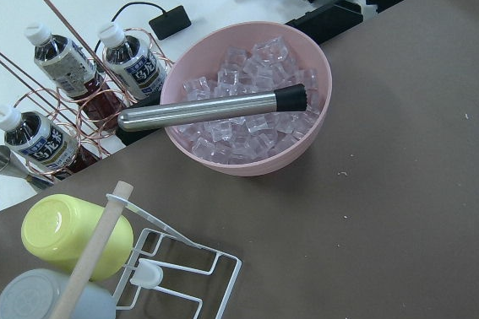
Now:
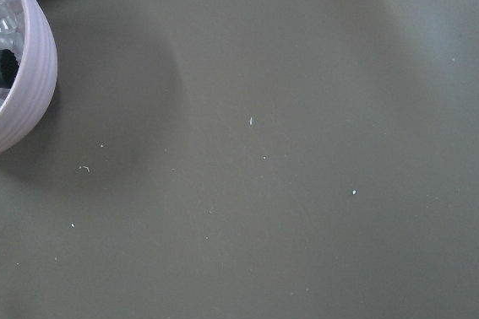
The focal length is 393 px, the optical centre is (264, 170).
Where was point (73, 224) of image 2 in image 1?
[345, 216]
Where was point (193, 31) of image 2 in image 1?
[398, 69]
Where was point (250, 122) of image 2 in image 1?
[466, 117]
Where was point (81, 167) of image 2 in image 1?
[339, 173]
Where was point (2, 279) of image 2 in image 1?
[295, 271]
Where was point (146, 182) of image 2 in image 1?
[397, 174]
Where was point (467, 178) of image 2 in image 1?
out of view
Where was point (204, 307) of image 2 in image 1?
out of view
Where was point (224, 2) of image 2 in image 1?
[414, 48]
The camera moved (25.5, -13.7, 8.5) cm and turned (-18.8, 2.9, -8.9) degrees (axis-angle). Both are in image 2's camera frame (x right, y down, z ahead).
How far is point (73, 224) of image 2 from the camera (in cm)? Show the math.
In image 1: (345, 216)
Lens distortion: small
Corrected for the turn = (345, 216) rotated by (18.8, -2.9, 8.9) degrees = (327, 97)
Parallax in x = 327 − 73 = 254 px
Pixels from centre = 327 − 264 = 63 px
Depth = (focal length × move right − pixels from centre × move ahead) ÷ parallax = (393 × 25.5 − 63 × 8.5) ÷ 254 = (10021.5 − 535.5) ÷ 254 = 9486 ÷ 254 = 37.3 cm
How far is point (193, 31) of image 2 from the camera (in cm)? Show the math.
In image 1: (398, 69)
Lens distortion: small
Corrected for the turn = (398, 69) rotated by (18.8, -2.9, 8.9) degrees = (420, -58)
Parallax in x = 420 − 193 = 227 px
Pixels from centre = 420 − 264 = 156 px
Depth = (focal length × move right − pixels from centre × move ahead) ÷ parallax = (393 × 25.5 − 156 × 8.5) ÷ 227 = (10021.5 − 1326) ÷ 227 = 8695.5 ÷ 227 = 38.3 cm
